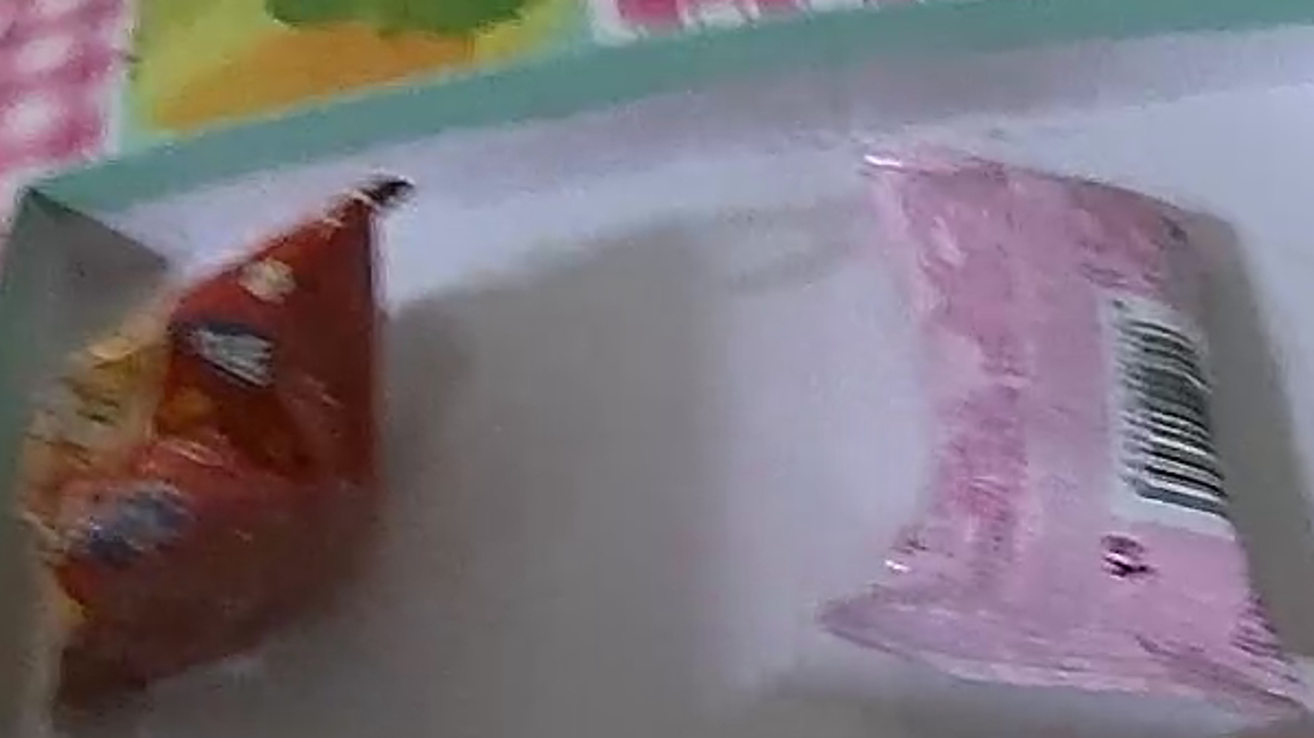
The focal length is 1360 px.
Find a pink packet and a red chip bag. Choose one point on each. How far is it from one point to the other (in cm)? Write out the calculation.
Pink packet: at (1066, 552), depth ≈ 16.5 cm
Red chip bag: at (201, 473), depth ≈ 17.7 cm
Offset in the image plane ≈ 11.4 cm
Depth offset = 17.7 - 16.5 = 1.2 cm
Straight-line distance = sqrt(offset in the image plane^2 + depth offset^2) = sqrt(11.4^2 + 1.2^2) = 11.5 cm
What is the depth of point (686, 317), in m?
0.239
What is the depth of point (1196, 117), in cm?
24.4
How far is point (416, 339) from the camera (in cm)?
24.8
